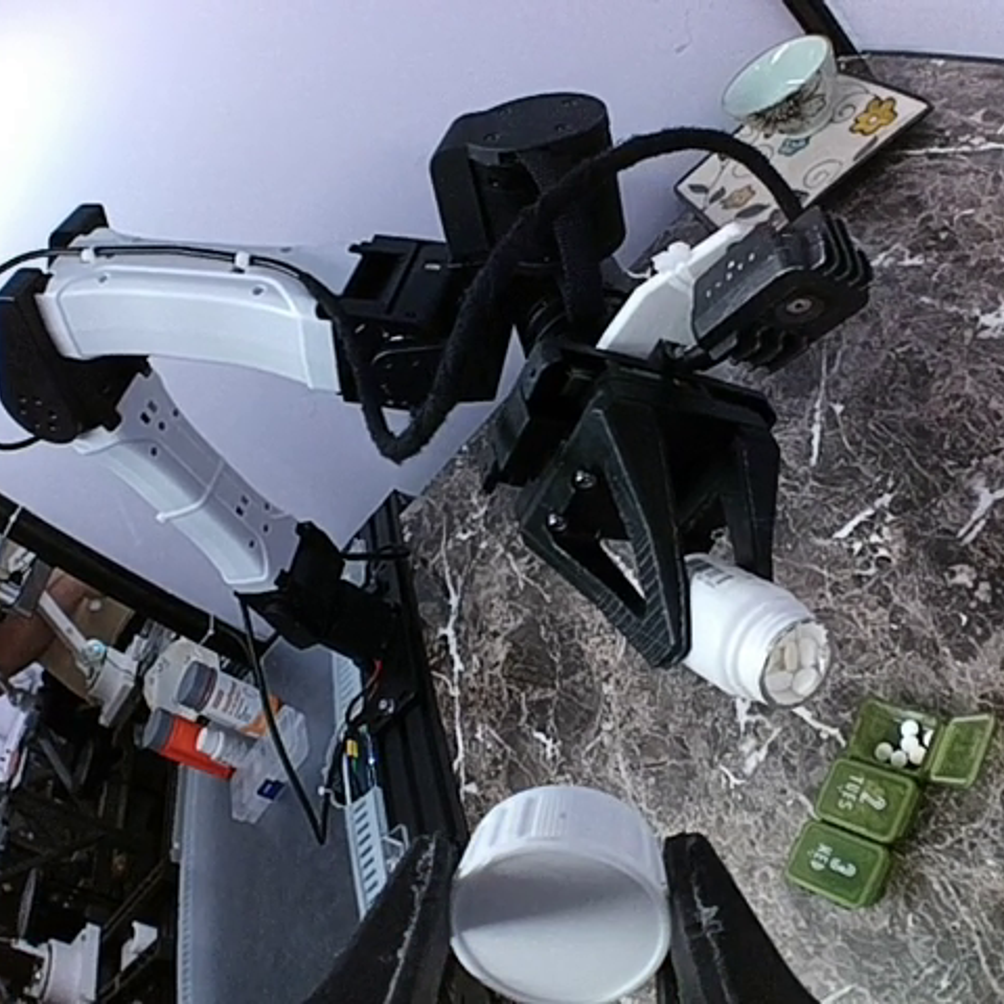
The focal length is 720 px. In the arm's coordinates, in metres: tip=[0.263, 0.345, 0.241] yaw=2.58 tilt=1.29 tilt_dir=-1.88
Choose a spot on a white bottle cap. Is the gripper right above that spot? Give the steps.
White bottle cap: pixel (559, 910)
Where the gripper would land: (558, 867)
Gap right in the picture ≈ 0.008 m
Gap up in the picture ≈ -0.009 m
Picture right, in the arm's axes = (cos(yaw), sin(yaw)) = (cos(2.58), sin(2.58)) = (-0.846, 0.533)
Picture up, in the arm's axes = (-sin(yaw), cos(yaw)) = (-0.533, -0.846)
Move = gap right × picture right + gap up × picture up = 0.008 × (-0.846, 0.533) + (-0.009) × (-0.533, -0.846) = (-0.002, 0.012) m
Target = tip + move = (0.263, 0.345) + (-0.002, 0.012) = (0.261, 0.357) m
Length of the move = √((-0.002)² + 0.012²) = 0.012 m
Lined up (within 0.02 m)? 0.012 < 0.02, so yes
